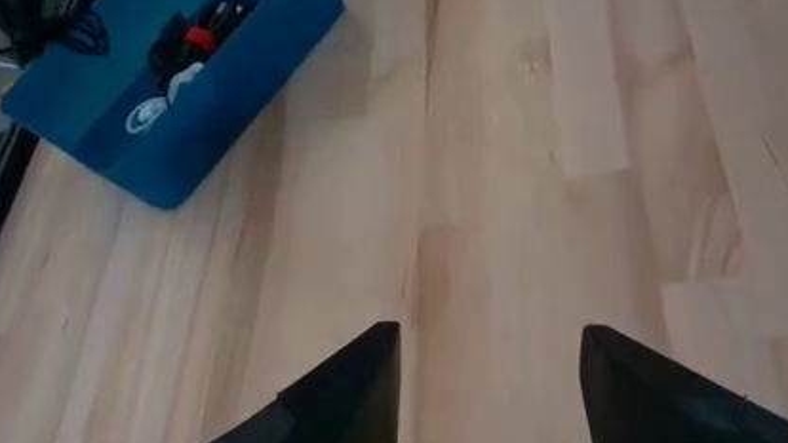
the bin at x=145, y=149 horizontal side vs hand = left
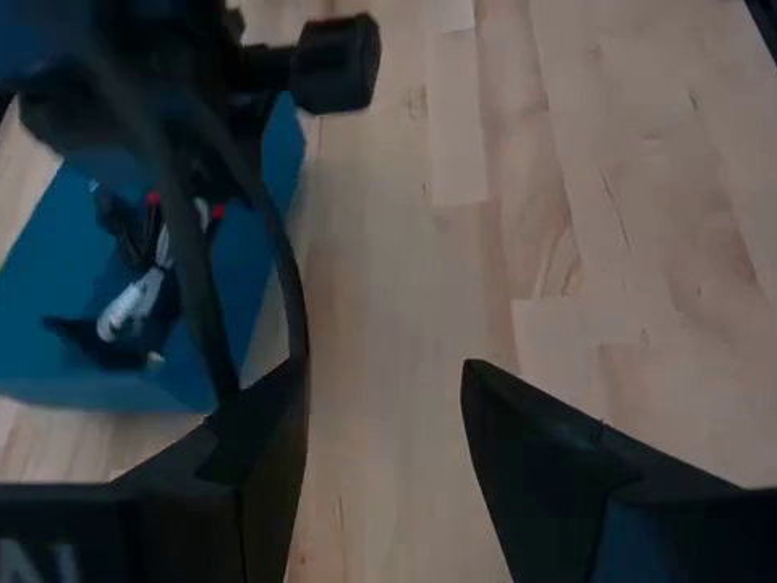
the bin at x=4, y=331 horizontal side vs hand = left
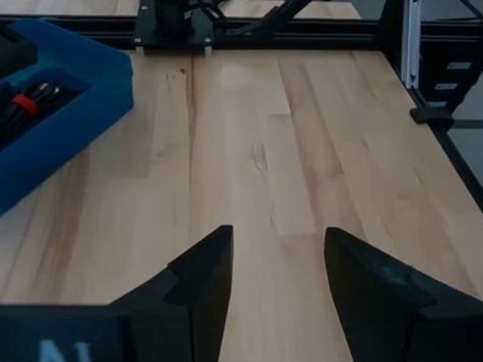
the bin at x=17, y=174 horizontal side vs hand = left
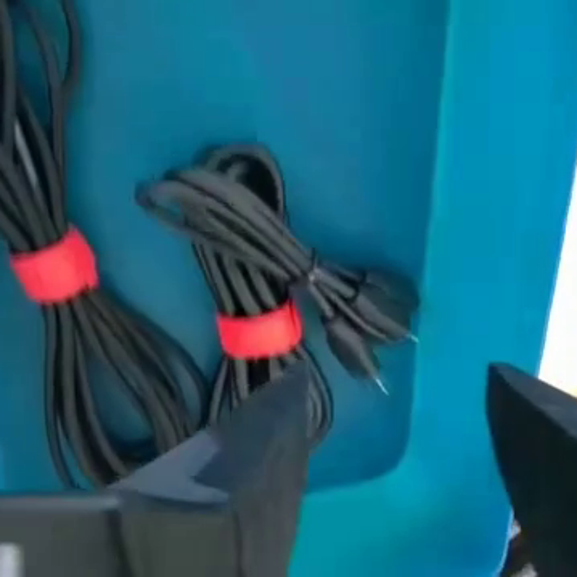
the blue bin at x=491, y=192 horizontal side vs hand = right
